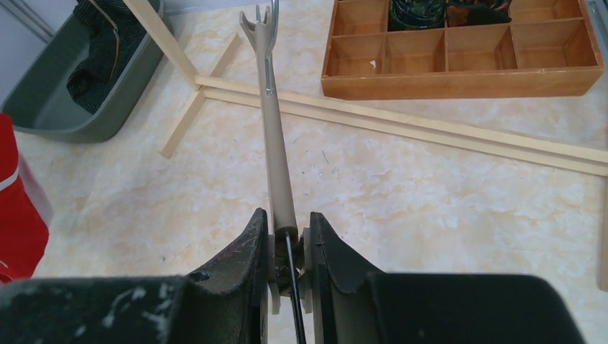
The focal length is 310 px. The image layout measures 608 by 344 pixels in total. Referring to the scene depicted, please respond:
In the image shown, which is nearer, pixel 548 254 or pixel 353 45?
pixel 548 254

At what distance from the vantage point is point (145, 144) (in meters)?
0.542

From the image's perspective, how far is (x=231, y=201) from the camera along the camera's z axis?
1.482 feet

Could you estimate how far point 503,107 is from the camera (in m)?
0.420

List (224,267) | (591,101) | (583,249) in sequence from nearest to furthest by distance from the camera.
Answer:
(224,267)
(583,249)
(591,101)

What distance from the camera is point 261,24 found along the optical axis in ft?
0.834

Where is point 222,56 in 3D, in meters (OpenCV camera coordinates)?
(-0.151, -0.216, 0.569)

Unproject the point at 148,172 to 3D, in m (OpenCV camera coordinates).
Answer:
(-0.258, -0.003, 0.512)

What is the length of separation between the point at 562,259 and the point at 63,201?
2.366 feet

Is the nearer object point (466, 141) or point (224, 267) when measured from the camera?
point (224, 267)

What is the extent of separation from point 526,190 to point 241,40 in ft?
1.760

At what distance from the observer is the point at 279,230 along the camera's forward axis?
0.131 metres

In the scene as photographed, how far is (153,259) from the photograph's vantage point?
17.25 inches

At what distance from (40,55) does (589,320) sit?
967 millimetres

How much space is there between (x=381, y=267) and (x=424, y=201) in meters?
0.099

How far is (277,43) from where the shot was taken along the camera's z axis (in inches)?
22.88

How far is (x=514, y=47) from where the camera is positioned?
405 mm

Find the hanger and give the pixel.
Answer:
[276,158]
